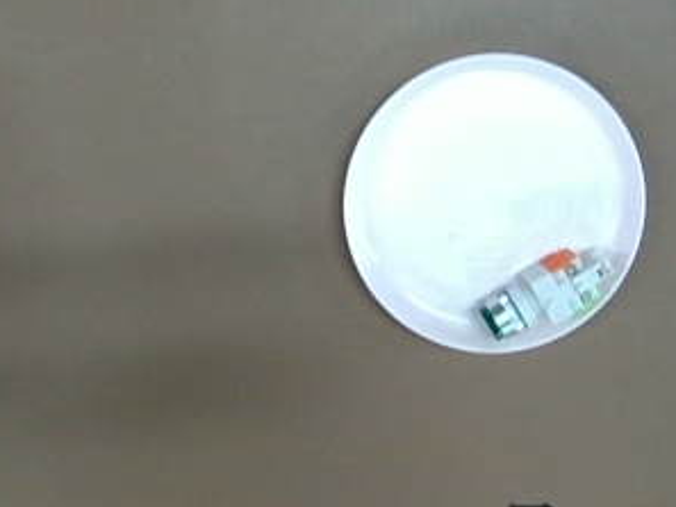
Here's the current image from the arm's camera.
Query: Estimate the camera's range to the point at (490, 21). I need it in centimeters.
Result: Roughly 54.1 centimeters
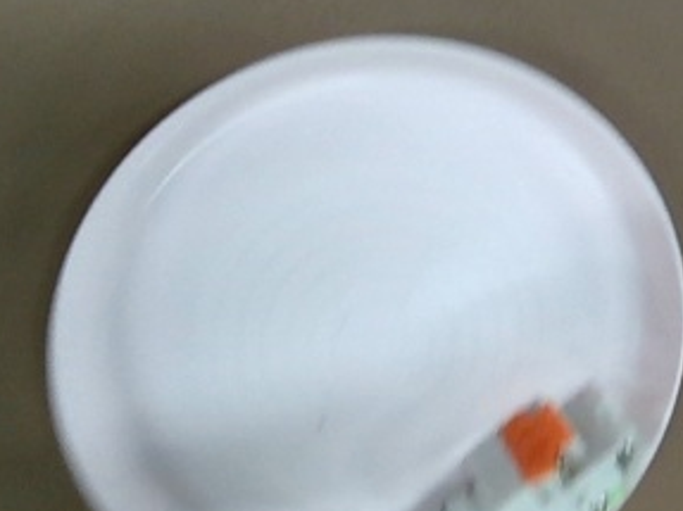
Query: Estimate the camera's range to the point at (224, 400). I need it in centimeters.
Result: Roughly 28.0 centimeters
